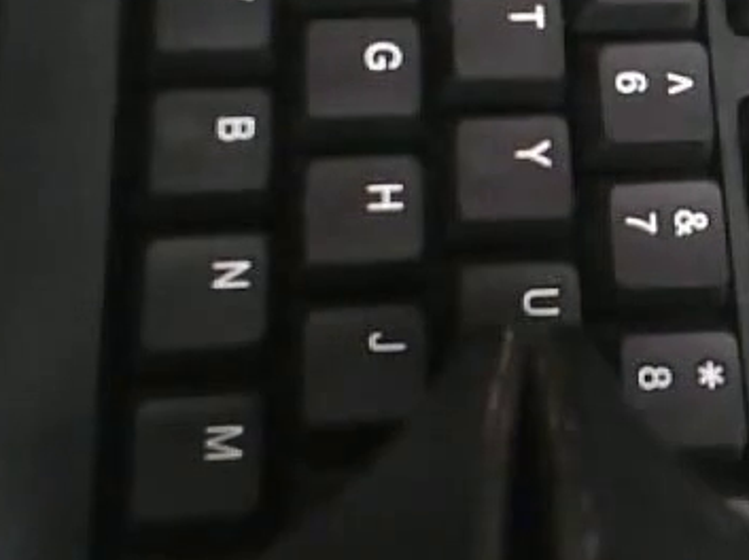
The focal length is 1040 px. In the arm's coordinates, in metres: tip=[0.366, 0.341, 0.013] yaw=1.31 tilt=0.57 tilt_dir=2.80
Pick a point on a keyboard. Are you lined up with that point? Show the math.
Keyboard: at (312, 37)
Where the gripper would land: (523, 455)
Gap right in the picture ≈ -0.028 m
Gap up in the picture ≈ 0.052 m
Picture right, in the arm's axes = (cos(yaw), sin(yaw)) = (cos(1.31), sin(1.31)) = (0.258, 0.966)
Picture up, in the arm's axes = (-sin(yaw), cos(yaw)) = (-0.966, 0.258)
Move = gap right * picture right + gap up * picture up = -0.028 * (0.258, 0.966) + 0.052 * (-0.966, 0.258) = (-0.057, -0.014) m
Goal = tip + move = (0.366, 0.341) + (-0.057, -0.014) = (0.309, 0.327) m
Length of the move = sqrt((-0.057)^2 + (-0.014)^2) = 0.059 m
Lined up (within 0.02 m)? 0.059 >= 0.02, so no
